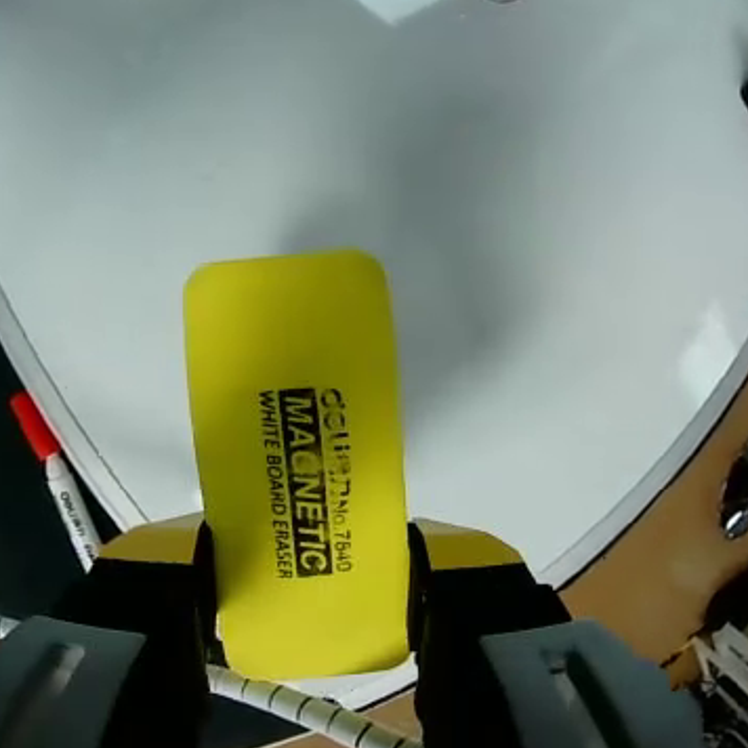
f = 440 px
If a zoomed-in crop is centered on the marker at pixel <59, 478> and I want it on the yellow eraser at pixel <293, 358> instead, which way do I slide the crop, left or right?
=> Right.
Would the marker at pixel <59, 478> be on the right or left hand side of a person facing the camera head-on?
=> Right.
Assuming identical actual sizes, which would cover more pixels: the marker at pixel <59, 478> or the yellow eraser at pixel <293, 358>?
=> The yellow eraser.
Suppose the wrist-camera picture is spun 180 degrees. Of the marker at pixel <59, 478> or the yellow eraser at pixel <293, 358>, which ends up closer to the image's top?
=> The marker.
